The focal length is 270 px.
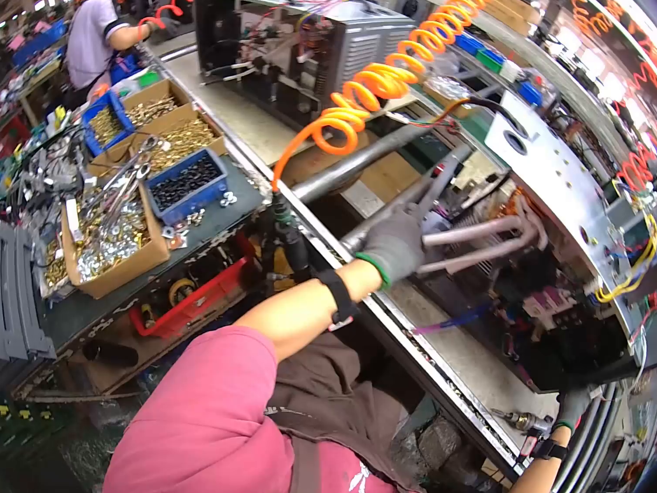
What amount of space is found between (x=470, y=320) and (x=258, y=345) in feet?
1.31

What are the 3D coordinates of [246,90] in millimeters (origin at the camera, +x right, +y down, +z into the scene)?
(-223, -439, 638)

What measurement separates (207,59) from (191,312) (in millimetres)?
770

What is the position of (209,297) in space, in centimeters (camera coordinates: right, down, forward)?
(-34.4, 15.1, 71.9)

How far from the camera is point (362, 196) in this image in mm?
850

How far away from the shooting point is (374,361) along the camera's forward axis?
1.703 feet

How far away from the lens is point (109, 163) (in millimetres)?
396

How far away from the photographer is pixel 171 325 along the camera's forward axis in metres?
0.66

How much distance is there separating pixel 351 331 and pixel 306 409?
178 millimetres

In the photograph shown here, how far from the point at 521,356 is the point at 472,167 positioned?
23.06 inches

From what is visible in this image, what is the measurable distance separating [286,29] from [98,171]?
51.2 centimetres

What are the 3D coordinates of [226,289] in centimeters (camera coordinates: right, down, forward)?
(-30.0, 12.8, 74.8)

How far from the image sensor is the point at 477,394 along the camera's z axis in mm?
401

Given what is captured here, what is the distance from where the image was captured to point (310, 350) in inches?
19.70

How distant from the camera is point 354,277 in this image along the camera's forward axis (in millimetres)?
329

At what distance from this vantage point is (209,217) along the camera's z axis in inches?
17.11

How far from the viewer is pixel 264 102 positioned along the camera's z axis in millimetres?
613
